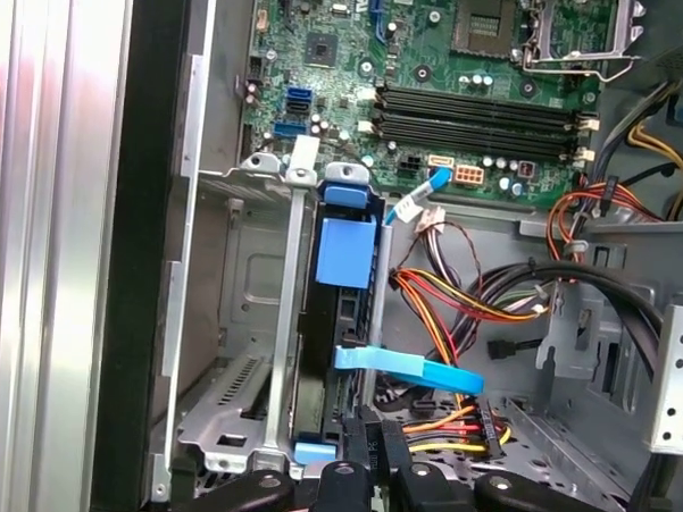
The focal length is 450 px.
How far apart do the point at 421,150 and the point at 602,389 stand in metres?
0.22

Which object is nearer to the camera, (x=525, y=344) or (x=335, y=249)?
(x=335, y=249)

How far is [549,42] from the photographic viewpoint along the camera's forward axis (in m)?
0.31

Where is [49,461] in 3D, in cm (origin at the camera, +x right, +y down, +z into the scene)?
(-22.8, 16.1, 34.5)

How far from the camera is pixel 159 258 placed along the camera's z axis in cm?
16.3

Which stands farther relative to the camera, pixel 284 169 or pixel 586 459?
pixel 586 459

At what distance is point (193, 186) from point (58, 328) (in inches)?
9.84

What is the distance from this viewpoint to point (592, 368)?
27.9cm

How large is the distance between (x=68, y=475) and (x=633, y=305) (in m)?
0.41

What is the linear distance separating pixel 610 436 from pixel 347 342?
7.22 inches

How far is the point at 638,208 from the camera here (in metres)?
0.28

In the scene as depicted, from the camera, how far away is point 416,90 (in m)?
0.31

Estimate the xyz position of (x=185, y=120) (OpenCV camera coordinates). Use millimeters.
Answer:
(-57, -50, 166)

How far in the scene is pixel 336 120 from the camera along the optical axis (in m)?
0.31

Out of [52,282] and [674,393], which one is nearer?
[674,393]

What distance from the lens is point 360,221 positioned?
0.19m

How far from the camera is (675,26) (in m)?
0.26
